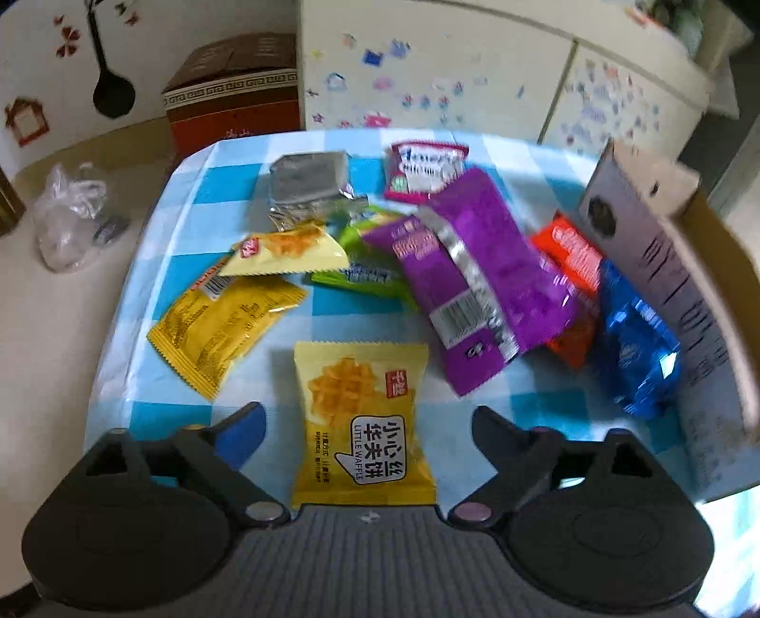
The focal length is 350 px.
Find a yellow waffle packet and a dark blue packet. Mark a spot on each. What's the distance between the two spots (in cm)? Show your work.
Yellow waffle packet: at (307, 247), depth: about 18.4 cm
Dark blue packet: at (637, 352), depth: about 14.8 cm
Difference across the image: about 18.4 cm
Depth difference = 18.4 - 14.8 = 3.6 cm
Straight-line distance = sqrt(difference across the image^2 + depth difference^2) = sqrt(18.4^2 + 3.6^2) = 18.7 cm
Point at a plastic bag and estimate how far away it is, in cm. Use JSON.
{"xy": [75, 224], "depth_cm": 47.6}
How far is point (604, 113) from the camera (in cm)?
28.9
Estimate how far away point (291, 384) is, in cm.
18.6
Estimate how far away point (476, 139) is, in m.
0.323
